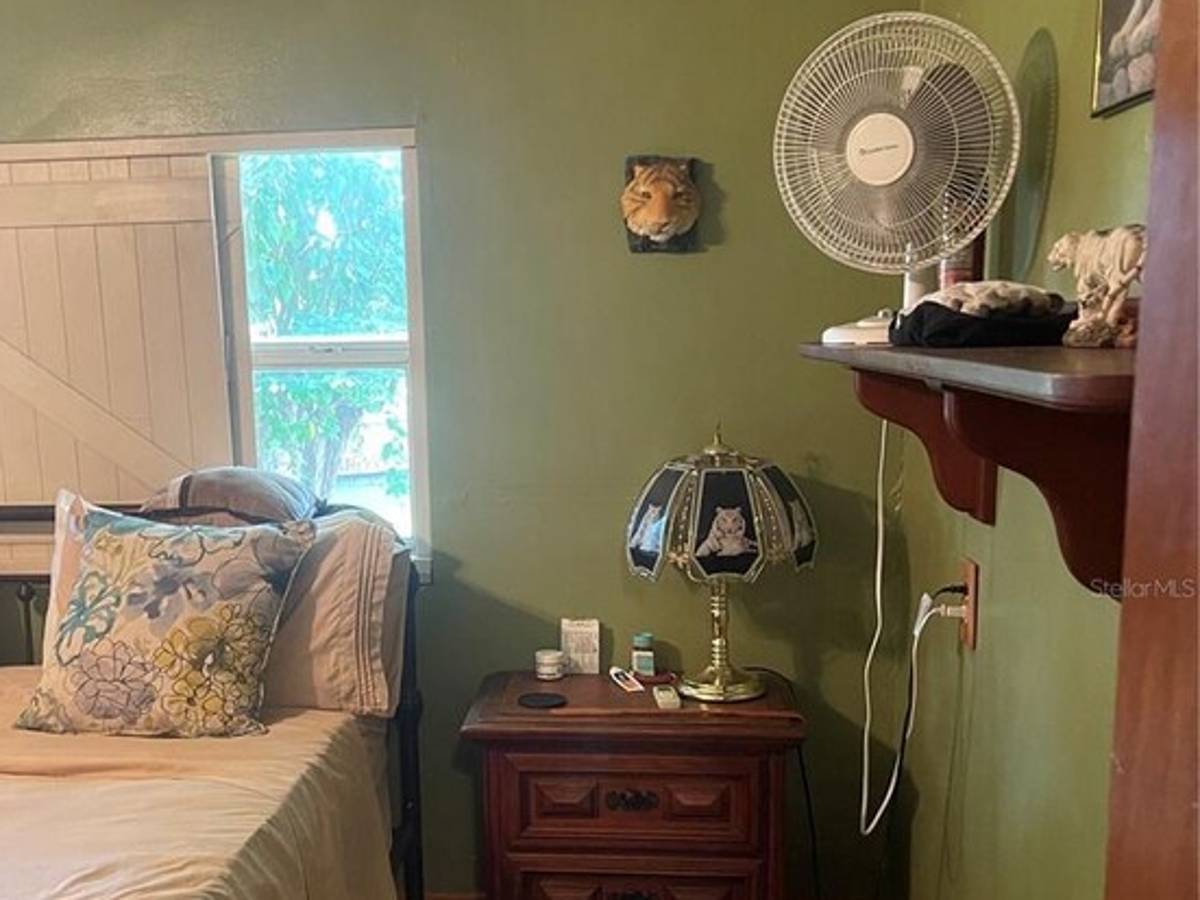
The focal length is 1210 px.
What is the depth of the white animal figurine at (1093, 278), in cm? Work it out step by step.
Opposite edges: (1098, 230), (1098, 347)
Physical size ≈ 10.5 cm
Size in the image = 347 − 230 = 117 px
Depth = focal length × physical size ÷ size in the image = 1210 × 10.5 ÷ 117 = 108.6 cm
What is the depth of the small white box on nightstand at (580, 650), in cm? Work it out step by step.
Opposite edges: (580, 618), (580, 675)
Physical size ≈ 12.8 cm
Size in the image = 675 − 618 = 57 px
Depth = focal length × physical size ÷ size in the image = 1210 × 12.8 ÷ 57 = 271.7 cm
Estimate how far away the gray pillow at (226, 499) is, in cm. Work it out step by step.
Opposite edges: (140, 507), (315, 513)
Physical size ≈ 37.4 cm
Size in the image = √((315 − 140)² + (513 − 507)²) = 175 px
Depth = focal length × physical size ÷ size in the image = 1210 × 37.4 ÷ 175 = 258.6 cm
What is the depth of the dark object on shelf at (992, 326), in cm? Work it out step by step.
Opposite edges: (890, 326), (1068, 325)
Physical size ≈ 17.7 cm
Size in the image = √((1068 − 890)² + (326 − 325)²) = 178 px
Depth = focal length × physical size ÷ size in the image = 1210 × 17.7 ÷ 178 = 120.3 cm
